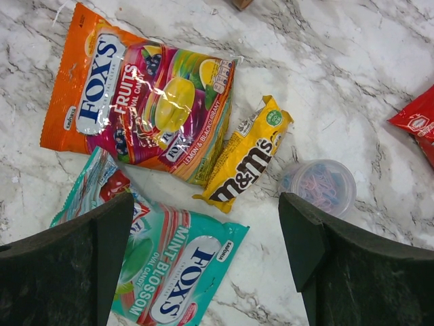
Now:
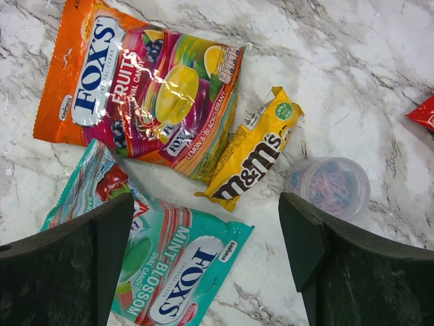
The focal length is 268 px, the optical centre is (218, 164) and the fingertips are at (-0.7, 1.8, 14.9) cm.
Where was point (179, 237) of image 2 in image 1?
[179, 237]
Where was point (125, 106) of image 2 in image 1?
[127, 116]
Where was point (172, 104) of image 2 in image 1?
[170, 113]
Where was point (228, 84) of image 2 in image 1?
[222, 94]
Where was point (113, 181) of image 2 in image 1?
[116, 185]
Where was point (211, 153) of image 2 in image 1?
[208, 158]
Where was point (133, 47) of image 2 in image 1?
[133, 61]
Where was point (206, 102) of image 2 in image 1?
[202, 110]
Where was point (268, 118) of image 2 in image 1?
[259, 125]
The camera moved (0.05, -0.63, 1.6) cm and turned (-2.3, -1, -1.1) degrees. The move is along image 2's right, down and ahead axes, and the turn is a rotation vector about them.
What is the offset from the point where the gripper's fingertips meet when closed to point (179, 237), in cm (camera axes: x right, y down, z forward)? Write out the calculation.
Same point in image 1: (179, 237)
Lens distortion: small
Corrected for the turn = (179, 237) rotated by (2.3, 1, 1.1) degrees = (183, 225)
Shift in y = 225 - 237 = -12 px
Pixels from centre = 225 - 164 = 61 px
Depth = (focal length · move down - pixels from centre · move ahead) / shift = (268 · (-0.63) - 61 · 1.6) / (-12) = (-168.84 - 97.6) / (-12) = -266.44 / (-12) = 22.2 cm
Right of the camera = (x - centre x) · depth / focal length = (179 - 218) · 22.2 / 268 = -3.2 cm
Down from the camera = (y - centre y) · depth / focal length = (237 - 164) · 22.2 / 268 = 6.0 cm
From the fingertips = (right, down, depth) - fingertips = (-3.2, 6.0, 22.2) - (-0.7, 1.8, 14.9) = (-2.5, 4.2, 7.3) cm
Would closing now pinch that exact spot? no
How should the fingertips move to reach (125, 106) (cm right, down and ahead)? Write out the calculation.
Same point in image 1: (127, 116)
Lens distortion: small
Corrected for the turn = (127, 116) rotated by (2.3, 1, 1.1) degrees = (133, 103)
Shift in x = 133 - 125 = 8 px, too small to triangulate
Depth by eye ≈ 22.5 cm
Right of the camera = (x - centre x) · depth / focal length = (125 - 218) · 22.5 / 268 = -7.8 cm
Down from the camera = (y - centre y) · depth / focal length = (106 - 164) · 22.5 / 268 = -4.9 cm
From the fingertips = (right, down, depth) - fingertips = (-7.8, -4.9, 22.5) - (-0.7, 1.8, 14.9) = (-7.1, -6.7, 7.6) cm
Would closing now pinch that exact spot? no
